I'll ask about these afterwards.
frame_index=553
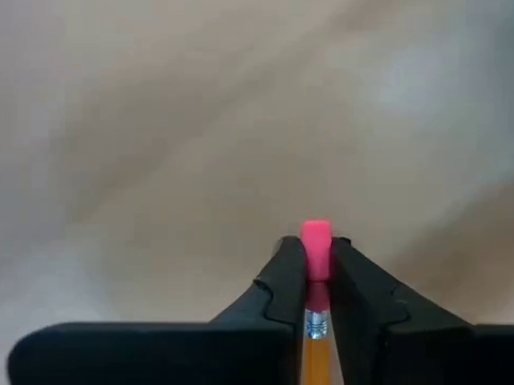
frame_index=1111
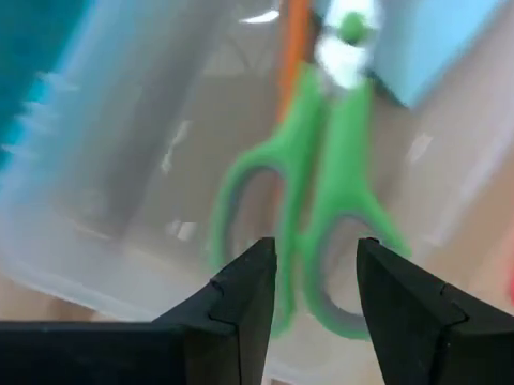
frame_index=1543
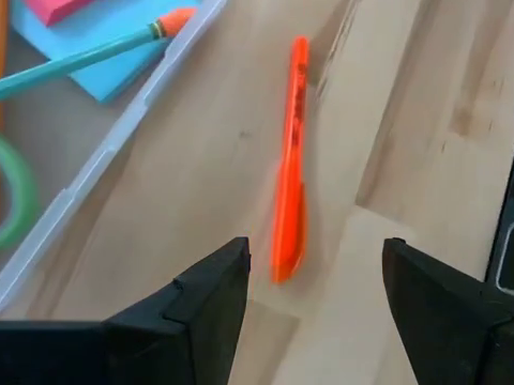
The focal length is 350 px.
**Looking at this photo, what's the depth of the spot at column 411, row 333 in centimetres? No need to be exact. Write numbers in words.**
eight centimetres

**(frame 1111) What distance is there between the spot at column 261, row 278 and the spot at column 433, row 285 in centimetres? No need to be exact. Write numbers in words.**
four centimetres

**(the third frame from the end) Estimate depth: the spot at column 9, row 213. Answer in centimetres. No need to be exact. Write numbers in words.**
eleven centimetres

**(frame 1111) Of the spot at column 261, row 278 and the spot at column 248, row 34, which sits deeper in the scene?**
the spot at column 248, row 34

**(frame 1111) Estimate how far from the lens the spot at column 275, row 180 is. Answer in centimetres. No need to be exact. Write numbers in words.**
fourteen centimetres

